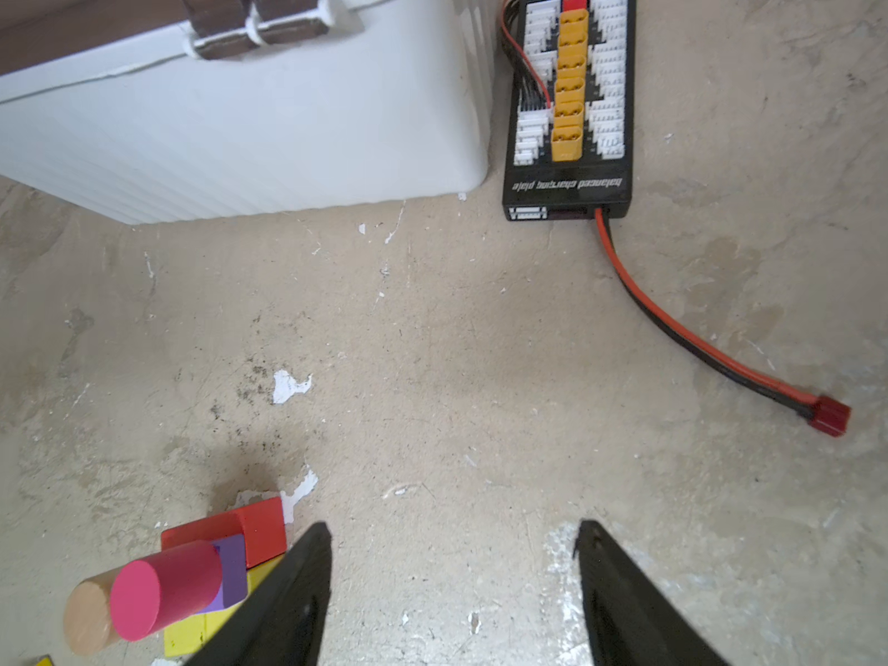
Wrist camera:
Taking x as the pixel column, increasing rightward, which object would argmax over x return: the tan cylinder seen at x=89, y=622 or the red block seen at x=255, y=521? the red block
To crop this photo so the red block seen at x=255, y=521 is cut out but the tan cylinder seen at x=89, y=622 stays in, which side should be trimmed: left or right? right
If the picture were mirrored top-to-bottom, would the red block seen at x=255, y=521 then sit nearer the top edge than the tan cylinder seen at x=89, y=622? no
